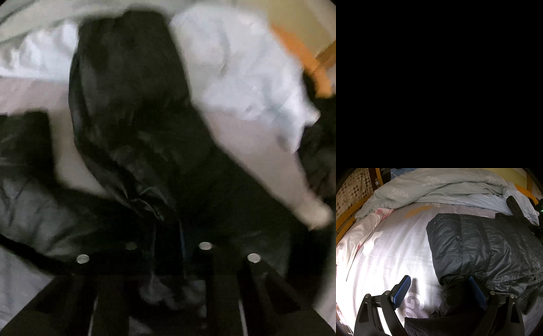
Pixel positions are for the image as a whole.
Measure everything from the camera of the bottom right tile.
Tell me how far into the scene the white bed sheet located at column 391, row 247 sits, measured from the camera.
Roughly 18.6 centimeters.
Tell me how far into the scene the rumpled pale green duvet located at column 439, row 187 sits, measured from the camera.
Roughly 33.4 centimeters.
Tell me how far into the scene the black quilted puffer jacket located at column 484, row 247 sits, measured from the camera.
Roughly 10.1 centimeters.
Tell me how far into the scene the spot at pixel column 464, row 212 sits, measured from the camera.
Roughly 28.2 centimeters.
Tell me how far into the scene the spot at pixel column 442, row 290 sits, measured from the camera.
Roughly 11.5 centimeters.
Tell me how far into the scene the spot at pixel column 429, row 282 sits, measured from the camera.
Roughly 12.4 centimeters.
